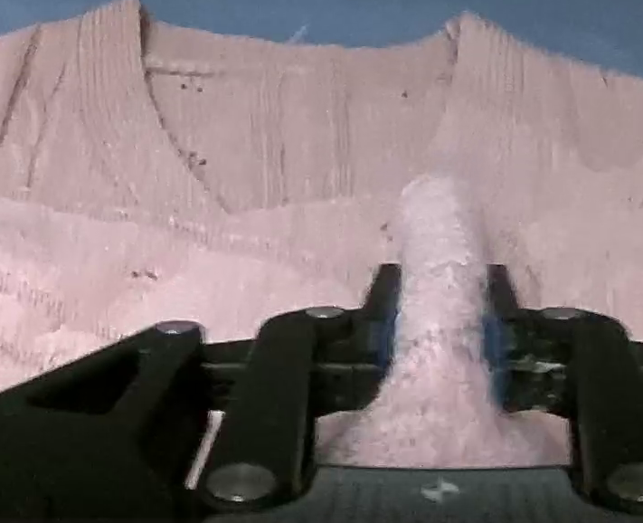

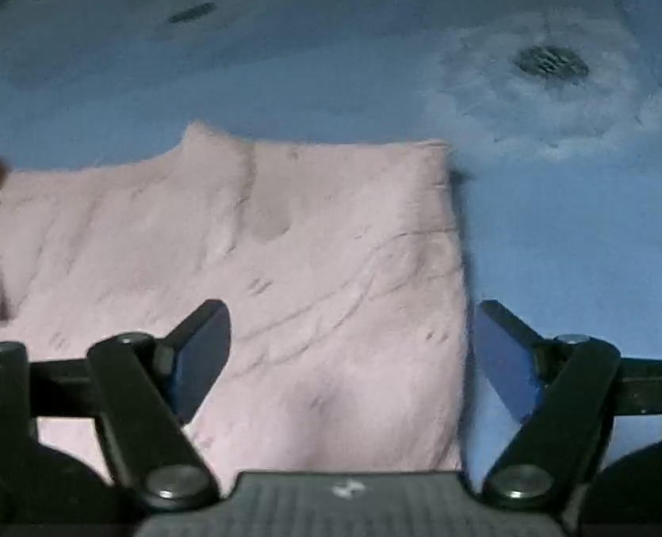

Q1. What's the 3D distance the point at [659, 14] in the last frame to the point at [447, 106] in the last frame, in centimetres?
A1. It comes to 19.1 cm.

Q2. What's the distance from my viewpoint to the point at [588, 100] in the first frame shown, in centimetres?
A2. Estimated at 27.9 cm.

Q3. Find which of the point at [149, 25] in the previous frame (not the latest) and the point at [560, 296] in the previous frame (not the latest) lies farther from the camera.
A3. Farther: the point at [149, 25] in the previous frame (not the latest)

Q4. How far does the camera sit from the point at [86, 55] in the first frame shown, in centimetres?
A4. It's 27.9 cm away.

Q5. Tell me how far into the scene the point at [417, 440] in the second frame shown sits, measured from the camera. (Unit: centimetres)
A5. It's roughly 18.1 cm from the lens.

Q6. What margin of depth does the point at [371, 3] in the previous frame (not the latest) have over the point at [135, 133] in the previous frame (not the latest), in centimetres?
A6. Estimated 6.7 cm.

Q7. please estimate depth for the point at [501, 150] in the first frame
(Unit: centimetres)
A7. The camera is 26.2 cm from the point at [501, 150] in the first frame.

